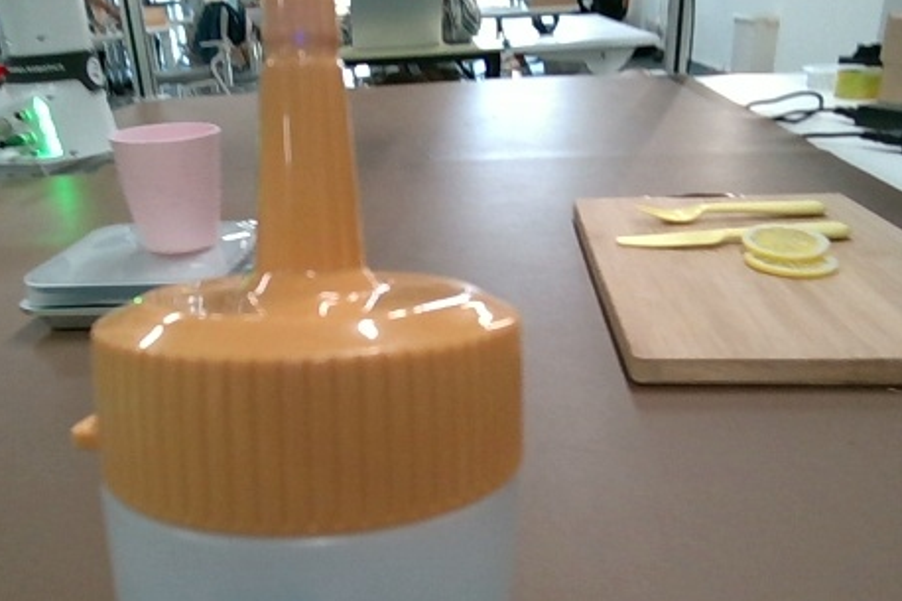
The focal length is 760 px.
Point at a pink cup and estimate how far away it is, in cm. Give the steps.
Location: (168, 164)
Edges: (123, 188), (219, 188)
Size in the image = 219 − 123 = 96 px
True size ≈ 6.6 cm
Depth = focal length × true size ÷ size in the image = 760 × 6.6 ÷ 96 = 52.2 cm
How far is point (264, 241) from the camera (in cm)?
9.1
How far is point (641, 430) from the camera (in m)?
0.377
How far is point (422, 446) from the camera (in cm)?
7.9
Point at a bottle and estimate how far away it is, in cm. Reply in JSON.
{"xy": [304, 426], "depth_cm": 7.4}
